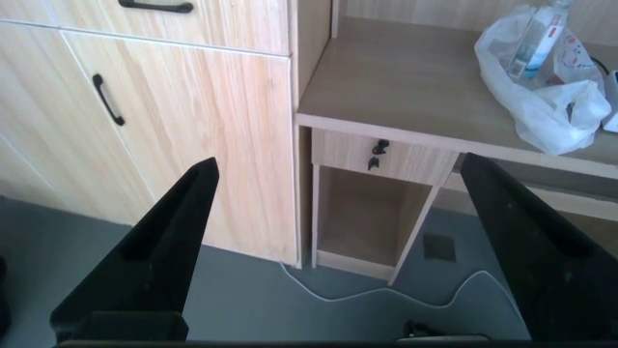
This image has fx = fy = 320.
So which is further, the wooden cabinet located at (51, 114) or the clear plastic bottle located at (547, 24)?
The wooden cabinet.
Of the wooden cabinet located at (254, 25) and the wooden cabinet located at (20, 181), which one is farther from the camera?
The wooden cabinet located at (20, 181).
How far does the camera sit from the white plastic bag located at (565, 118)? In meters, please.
About 0.512 meters.
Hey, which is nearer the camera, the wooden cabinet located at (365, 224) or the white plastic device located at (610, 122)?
The white plastic device.
